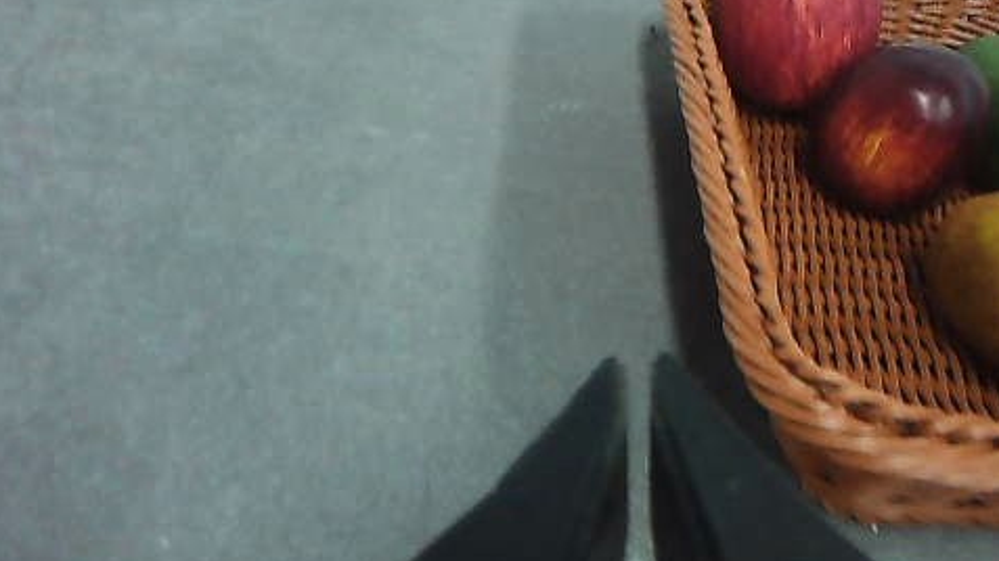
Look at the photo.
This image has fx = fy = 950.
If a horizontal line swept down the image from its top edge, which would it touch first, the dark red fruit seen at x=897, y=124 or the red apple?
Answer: the red apple
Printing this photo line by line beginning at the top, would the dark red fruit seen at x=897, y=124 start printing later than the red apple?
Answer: yes
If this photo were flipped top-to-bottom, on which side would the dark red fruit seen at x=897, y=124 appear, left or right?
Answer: right
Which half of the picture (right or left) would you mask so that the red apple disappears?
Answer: right
